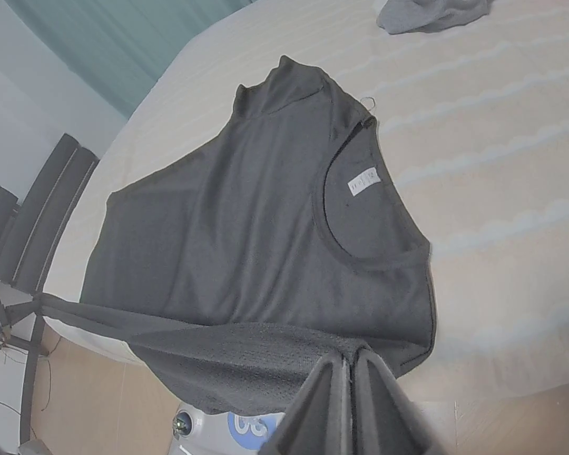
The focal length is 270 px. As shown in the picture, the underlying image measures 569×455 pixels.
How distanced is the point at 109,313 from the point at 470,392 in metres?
0.407

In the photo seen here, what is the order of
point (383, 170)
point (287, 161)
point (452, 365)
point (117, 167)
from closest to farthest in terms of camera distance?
point (452, 365)
point (383, 170)
point (287, 161)
point (117, 167)

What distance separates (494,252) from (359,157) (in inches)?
6.55

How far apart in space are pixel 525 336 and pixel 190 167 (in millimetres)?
493

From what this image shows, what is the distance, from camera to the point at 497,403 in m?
0.127

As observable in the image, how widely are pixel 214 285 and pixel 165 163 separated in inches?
13.66

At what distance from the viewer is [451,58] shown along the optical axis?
0.902 ft

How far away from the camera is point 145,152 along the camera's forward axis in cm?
65.3

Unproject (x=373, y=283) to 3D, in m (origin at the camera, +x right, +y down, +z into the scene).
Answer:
(0.070, 0.046, 0.209)

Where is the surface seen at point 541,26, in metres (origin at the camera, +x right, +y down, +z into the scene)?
(0.343, -0.286, 0.214)

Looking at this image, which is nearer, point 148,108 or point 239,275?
point 239,275

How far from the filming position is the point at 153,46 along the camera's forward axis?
1.730m

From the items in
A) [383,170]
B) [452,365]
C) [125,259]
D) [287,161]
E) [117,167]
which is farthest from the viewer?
[117,167]

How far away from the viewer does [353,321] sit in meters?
0.206

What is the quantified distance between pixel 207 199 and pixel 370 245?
0.240m

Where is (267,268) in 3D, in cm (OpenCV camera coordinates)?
(-1.7, 4.0, 27.4)

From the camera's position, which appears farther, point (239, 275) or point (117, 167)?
point (117, 167)

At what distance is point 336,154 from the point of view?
29.7 cm

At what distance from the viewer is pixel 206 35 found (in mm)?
1133

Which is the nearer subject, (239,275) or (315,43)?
(239,275)

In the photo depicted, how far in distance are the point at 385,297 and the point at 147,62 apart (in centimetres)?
243.8

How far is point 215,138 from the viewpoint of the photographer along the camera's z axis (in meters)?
0.465

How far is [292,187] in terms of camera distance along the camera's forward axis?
0.309m
